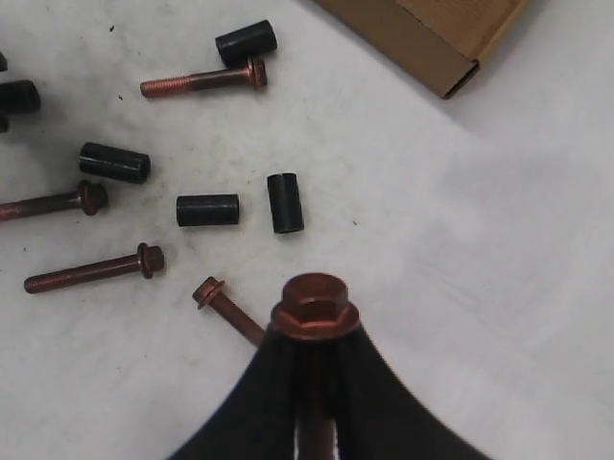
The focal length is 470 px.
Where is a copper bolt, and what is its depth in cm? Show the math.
Pixel: (252, 74)
Endpoints: (143, 82), (265, 72)
Span in the image = sqrt((265 - 143)**2 + (82 - 72)**2) = 122 px
Actual span ~ 6.8 cm
Depth = focal length * actual span / span in the image = 470 * 6.8 / 122 = 26.2 cm
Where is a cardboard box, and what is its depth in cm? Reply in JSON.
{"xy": [439, 40], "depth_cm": 24.5}
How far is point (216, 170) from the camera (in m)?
0.271
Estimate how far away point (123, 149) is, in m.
0.258
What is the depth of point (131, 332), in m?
0.260
